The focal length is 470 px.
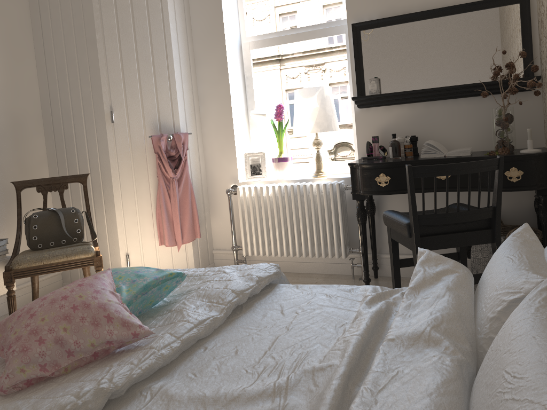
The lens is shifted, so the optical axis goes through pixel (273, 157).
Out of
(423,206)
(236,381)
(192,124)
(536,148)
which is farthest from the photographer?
(192,124)

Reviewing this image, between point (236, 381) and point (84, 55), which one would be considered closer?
point (236, 381)

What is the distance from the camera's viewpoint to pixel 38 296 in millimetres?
2992

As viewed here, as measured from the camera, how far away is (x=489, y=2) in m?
2.83

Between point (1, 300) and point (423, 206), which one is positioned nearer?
point (423, 206)

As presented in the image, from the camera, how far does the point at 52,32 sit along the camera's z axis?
3.43m

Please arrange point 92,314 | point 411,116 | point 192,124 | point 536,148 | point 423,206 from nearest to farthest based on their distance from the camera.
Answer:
point 92,314 → point 423,206 → point 536,148 → point 411,116 → point 192,124

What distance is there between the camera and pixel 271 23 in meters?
3.73

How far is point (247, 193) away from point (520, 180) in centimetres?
180

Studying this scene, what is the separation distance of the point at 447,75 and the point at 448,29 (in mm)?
287

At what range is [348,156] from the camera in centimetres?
354

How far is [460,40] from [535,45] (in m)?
0.42

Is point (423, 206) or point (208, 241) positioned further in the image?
point (208, 241)

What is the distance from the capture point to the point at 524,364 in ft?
2.26

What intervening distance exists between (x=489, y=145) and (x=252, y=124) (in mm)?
1769

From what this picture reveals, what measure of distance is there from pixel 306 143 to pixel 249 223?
758mm

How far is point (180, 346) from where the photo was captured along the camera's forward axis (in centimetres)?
125

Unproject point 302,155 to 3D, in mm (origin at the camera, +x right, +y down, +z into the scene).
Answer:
(228, -19, 3688)

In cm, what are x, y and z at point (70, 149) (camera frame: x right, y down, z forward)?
(-149, -6, 345)

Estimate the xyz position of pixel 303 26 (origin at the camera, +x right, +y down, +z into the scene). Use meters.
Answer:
(0.23, -1.00, 3.61)

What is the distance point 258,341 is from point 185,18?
9.46 feet

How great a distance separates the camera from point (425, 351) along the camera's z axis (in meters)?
1.05

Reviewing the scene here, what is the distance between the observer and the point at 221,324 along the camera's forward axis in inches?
56.7
